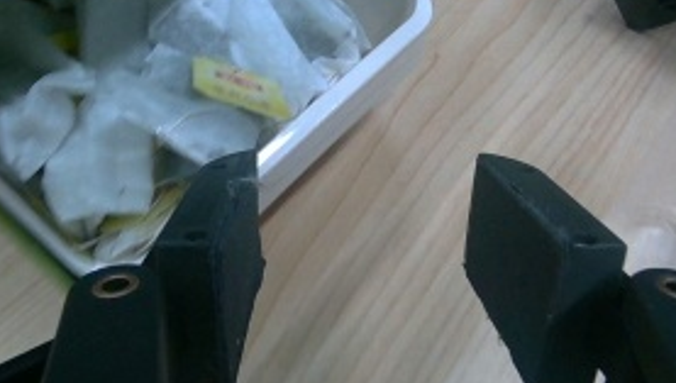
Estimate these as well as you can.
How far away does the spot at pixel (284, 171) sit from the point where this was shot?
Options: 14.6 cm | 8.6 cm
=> 14.6 cm
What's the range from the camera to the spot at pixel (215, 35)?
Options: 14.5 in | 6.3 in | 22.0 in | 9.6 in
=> 6.3 in
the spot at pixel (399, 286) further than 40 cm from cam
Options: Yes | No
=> No
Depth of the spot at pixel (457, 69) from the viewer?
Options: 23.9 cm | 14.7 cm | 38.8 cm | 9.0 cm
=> 23.9 cm
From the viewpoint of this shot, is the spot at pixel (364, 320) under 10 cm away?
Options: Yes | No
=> No
